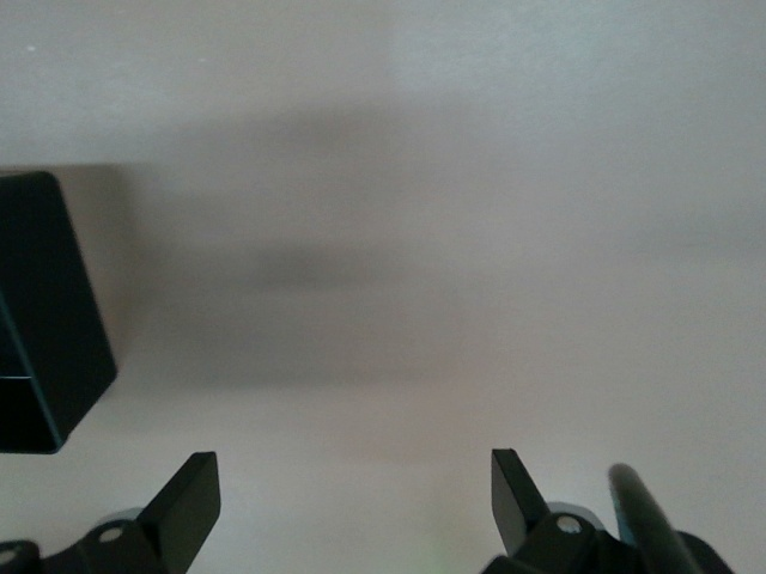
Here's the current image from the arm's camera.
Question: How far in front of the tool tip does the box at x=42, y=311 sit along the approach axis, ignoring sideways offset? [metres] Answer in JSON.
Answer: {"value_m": 0.225}

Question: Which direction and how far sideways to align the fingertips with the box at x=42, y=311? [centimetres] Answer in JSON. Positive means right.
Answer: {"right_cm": -27.4}

